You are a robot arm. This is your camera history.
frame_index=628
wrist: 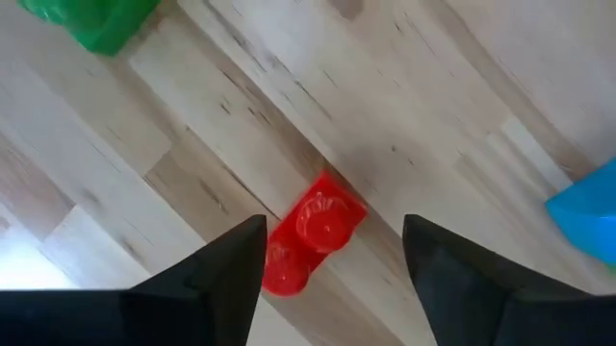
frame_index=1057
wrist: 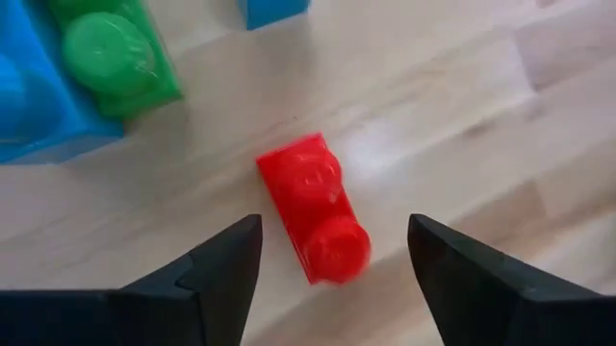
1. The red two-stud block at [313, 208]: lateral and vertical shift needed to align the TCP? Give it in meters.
left by 0.01 meters / up by 0.00 meters
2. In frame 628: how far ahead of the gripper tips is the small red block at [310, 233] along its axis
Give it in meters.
0.03 meters
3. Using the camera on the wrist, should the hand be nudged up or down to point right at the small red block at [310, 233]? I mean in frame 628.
down
